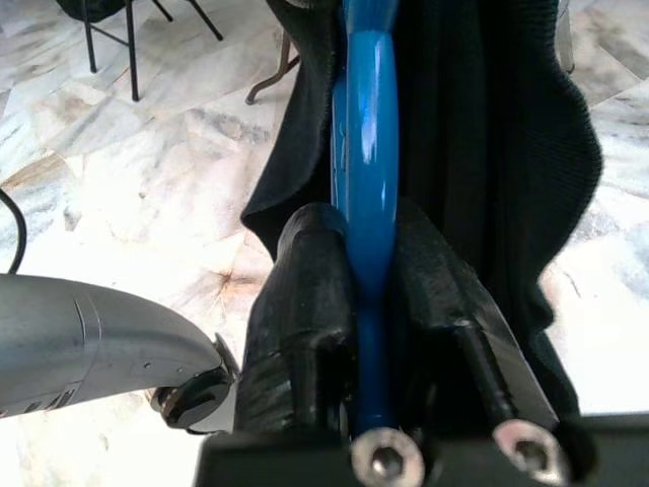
does the spot at pixel <370, 368> exceed 3.4 centimeters in distance from the camera
Format: JSON
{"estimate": true}
Give the depth of the spot at pixel <624, 122> relative to the camera. Report lengths in centimetres. Format: JSON
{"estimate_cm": 98.1}
Between the spot at pixel <376, 111> and the spot at pixel <366, 163>, what's the distance (centimetres)? Format: JSON
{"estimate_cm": 0.9}
What's the distance from my viewpoint to the spot at pixel <601, 57> (centimetres)? Format: JSON
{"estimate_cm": 114.0}
The spot at pixel <370, 368> and the spot at pixel <27, 463>: distance (centimetres)? Format: JSON
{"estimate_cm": 113.6}
